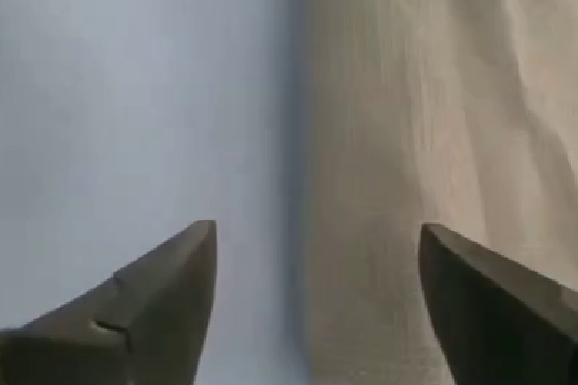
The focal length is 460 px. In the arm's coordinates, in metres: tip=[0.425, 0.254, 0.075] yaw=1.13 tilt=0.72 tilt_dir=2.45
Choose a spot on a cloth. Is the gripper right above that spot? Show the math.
Cloth: pixel (520, 111)
Going straight down, the gripper lands at: (260, 270)
Offset right in the image ≈ 0.130 m
Offset up in the image ≈ 0.080 m
Image right, in the arm's axes = (cos(yaw), sin(yaw)) = (cos(1.13), sin(1.13)) = (0.427, 0.904)
Image up, in the arm's axes = (-sin(yaw), cos(yaw)) = (-0.904, 0.427)
Move = offset right × image right + offset up × image up = 0.130 × (0.427, 0.904) + 0.080 × (-0.904, 0.427) = (-0.017, 0.152) m
New position = tip + move = (0.425, 0.254) + (-0.017, 0.152) = (0.408, 0.406) m
Length of the move = √((-0.017)² + 0.152²) = 0.153 m
Lined up (within 0.02 m)? 0.153 ≥ 0.02, so no
